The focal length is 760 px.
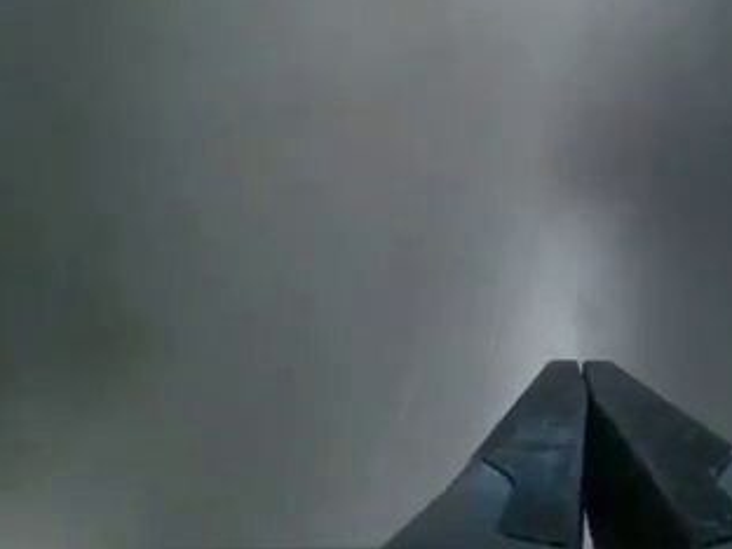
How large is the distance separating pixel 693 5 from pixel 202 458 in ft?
0.74

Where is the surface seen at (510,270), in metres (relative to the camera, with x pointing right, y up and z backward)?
(0.047, 0.001, -0.243)

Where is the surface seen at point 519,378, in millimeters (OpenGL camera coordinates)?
(51, -34, -248)

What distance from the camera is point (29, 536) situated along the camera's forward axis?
0.32 m

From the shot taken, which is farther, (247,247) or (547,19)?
(247,247)

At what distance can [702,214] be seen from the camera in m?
0.22

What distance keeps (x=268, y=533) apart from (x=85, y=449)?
0.246 ft

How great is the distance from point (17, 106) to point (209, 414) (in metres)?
0.12

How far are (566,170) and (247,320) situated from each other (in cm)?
12.1

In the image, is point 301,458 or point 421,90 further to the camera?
point 301,458

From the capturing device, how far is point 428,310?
254mm

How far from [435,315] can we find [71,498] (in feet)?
0.52

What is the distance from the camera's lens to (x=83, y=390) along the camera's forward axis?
0.30 meters

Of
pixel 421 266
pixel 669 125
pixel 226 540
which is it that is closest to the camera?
pixel 669 125

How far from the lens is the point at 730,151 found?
214mm

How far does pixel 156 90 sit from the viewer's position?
10.56 inches

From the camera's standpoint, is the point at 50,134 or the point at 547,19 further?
the point at 50,134

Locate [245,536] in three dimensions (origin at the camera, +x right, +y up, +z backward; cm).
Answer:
(-4.2, -9.5, -29.2)

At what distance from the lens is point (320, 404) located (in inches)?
10.72

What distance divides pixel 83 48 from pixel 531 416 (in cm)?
23.9

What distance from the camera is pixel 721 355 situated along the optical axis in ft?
0.74

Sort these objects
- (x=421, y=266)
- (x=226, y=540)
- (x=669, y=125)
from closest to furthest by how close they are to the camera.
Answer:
(x=669, y=125)
(x=421, y=266)
(x=226, y=540)

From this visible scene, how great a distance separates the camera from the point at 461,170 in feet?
0.79
